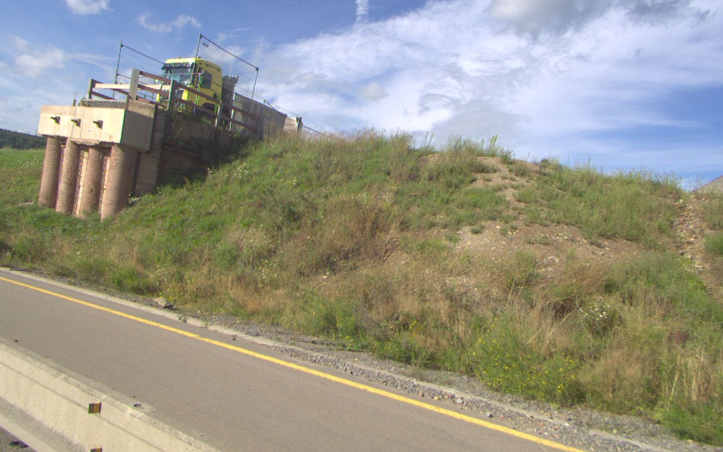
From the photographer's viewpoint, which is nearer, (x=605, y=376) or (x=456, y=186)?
(x=605, y=376)

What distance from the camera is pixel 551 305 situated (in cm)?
890

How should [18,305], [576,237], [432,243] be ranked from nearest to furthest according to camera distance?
[18,305] → [432,243] → [576,237]

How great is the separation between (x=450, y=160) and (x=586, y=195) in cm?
420

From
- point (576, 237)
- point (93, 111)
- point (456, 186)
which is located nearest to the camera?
point (576, 237)

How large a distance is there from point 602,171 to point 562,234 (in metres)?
7.05

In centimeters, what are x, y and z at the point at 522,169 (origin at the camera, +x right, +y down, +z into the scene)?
(514, -174, 1527)

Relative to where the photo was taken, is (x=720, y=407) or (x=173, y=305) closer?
(x=720, y=407)

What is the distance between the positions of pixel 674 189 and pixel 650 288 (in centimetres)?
807

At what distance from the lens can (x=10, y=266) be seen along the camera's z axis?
10.5 meters

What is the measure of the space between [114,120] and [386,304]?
1459 centimetres

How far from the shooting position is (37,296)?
7958mm

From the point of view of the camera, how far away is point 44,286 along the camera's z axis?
9114 millimetres

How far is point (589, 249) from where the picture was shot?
1136 centimetres

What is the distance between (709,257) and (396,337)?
1041 cm

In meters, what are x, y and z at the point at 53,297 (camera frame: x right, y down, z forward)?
(-5.35, 1.20, 7.89)

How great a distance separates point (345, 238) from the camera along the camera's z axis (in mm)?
11914

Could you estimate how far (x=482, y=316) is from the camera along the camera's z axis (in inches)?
322

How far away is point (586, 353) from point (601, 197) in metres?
9.84

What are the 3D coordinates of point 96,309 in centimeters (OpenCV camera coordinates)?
(-435, 131, 748)

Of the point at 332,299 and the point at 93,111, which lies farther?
the point at 93,111

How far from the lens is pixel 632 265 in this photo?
10.5m

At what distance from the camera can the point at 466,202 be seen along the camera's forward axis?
1341 centimetres
